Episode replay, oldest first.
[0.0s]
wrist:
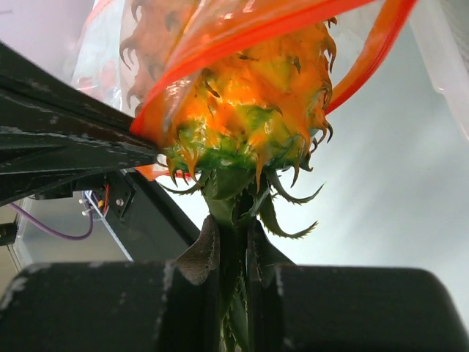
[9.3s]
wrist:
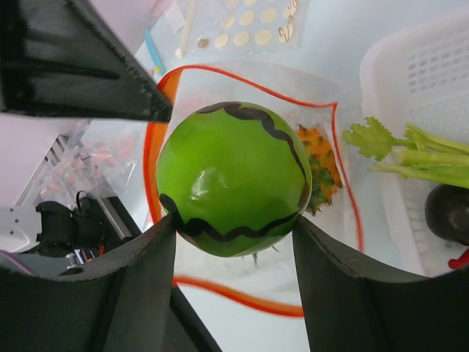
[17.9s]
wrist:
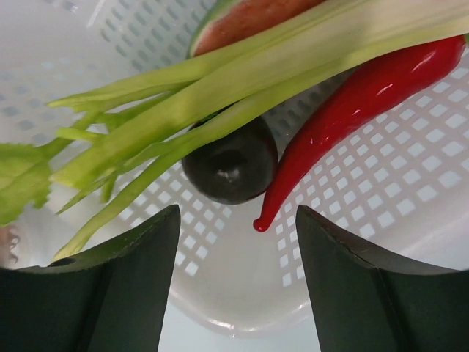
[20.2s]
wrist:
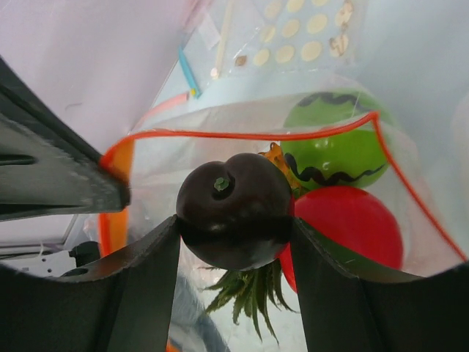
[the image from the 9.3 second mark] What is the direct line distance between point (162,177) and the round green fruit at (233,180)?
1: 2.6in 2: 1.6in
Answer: 2
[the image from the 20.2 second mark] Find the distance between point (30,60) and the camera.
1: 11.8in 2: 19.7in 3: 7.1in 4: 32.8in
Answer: 2
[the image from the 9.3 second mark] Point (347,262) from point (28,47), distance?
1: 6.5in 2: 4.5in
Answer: 1
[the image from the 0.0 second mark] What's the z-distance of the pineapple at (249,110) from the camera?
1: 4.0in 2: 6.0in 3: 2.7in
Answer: 1
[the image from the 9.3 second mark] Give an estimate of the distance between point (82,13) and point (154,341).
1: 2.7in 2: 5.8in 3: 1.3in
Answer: 2
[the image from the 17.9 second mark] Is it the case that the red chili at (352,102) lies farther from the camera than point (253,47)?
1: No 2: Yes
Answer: 2
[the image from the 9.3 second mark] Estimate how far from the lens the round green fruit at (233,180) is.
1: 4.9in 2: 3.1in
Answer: 1
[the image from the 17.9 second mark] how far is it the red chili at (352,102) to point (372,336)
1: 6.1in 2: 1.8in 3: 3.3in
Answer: 1
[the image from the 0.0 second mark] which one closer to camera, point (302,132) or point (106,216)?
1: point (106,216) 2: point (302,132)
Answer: 2
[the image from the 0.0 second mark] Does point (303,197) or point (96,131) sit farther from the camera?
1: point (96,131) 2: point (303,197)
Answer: 2
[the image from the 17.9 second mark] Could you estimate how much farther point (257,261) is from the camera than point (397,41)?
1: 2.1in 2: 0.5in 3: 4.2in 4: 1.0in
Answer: 1
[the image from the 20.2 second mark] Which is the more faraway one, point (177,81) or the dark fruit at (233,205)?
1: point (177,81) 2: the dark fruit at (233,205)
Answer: 1
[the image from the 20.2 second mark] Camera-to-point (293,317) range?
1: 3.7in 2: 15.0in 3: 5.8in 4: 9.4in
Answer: 2
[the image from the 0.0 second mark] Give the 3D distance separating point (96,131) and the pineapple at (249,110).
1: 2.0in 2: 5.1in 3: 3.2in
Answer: 1
